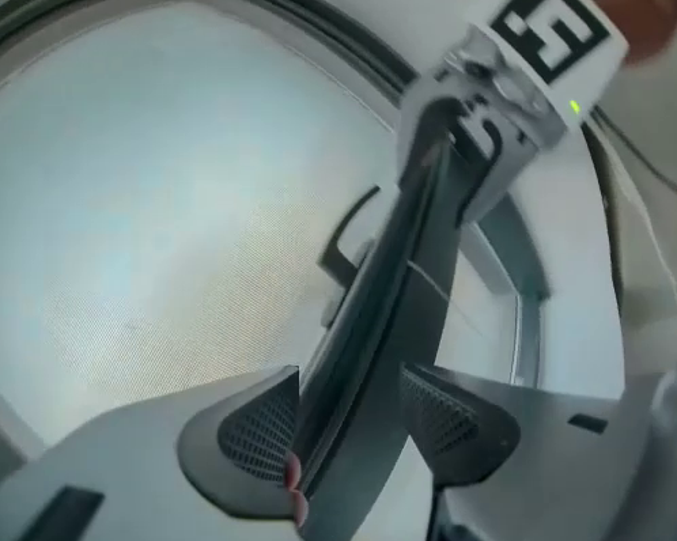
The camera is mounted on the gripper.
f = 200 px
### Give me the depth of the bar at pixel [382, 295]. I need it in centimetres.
17.8cm

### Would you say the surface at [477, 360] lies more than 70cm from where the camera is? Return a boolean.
false

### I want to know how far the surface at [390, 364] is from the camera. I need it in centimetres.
16.4cm

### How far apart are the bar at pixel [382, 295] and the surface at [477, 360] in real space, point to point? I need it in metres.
0.473m

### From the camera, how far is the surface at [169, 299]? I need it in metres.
0.154m

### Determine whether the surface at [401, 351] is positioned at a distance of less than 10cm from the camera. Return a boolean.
false

